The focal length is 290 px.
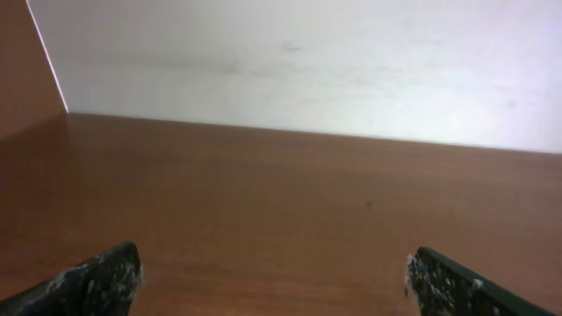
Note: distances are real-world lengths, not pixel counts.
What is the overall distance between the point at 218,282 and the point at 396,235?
0.222 metres

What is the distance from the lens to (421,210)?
1.330 feet

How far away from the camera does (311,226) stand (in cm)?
36.4

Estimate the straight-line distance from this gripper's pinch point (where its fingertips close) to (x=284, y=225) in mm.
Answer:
275

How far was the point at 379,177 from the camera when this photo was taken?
47.6 centimetres

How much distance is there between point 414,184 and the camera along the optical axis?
46.5 centimetres

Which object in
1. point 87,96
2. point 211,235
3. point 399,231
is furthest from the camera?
point 87,96

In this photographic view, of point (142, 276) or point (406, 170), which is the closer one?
point (142, 276)

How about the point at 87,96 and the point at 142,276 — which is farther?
the point at 87,96

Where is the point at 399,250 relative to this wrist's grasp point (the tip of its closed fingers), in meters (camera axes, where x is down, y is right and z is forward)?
(0.075, 0.141, 0.240)

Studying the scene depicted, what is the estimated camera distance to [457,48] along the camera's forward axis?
0.525 meters

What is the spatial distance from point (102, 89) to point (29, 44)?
0.145 meters

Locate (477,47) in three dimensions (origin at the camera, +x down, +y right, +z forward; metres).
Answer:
(-0.204, 0.362, 0.521)

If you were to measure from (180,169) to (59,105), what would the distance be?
409 millimetres

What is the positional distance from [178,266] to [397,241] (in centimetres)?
25.6

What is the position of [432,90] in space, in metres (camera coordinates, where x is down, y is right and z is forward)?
(-0.135, 0.301, 0.566)

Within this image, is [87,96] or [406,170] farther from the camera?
[87,96]

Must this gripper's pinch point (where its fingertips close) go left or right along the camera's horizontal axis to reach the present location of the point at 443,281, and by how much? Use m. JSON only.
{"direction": "right", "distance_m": 0.047}

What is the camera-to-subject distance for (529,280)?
307 millimetres

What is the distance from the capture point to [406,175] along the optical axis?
0.486 metres

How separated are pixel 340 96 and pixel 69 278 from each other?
57.1 centimetres

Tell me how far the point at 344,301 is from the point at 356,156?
0.310 meters

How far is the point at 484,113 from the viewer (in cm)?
57.6

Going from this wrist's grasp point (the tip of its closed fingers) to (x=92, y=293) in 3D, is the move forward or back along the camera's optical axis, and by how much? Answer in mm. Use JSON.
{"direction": "back", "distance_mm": 25}

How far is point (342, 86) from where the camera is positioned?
57.9 centimetres

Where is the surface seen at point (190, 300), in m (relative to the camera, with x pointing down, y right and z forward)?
(0.134, -0.086, 0.267)

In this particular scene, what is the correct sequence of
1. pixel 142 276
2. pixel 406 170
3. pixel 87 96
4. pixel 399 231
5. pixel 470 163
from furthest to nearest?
pixel 87 96
pixel 470 163
pixel 406 170
pixel 399 231
pixel 142 276
